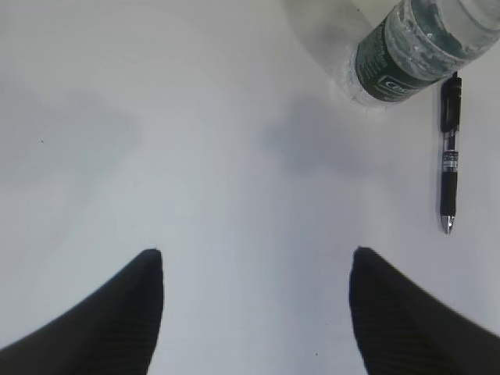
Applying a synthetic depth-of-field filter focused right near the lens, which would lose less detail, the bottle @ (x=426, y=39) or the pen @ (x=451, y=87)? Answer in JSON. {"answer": "the bottle"}
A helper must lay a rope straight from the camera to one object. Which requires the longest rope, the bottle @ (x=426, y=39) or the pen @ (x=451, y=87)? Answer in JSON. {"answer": "the pen"}
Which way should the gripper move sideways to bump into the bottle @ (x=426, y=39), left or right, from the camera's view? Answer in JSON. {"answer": "right"}
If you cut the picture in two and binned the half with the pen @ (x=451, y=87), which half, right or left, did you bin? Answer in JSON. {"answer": "right"}
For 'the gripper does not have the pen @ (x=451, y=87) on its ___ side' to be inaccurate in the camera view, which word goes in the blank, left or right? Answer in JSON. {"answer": "right"}
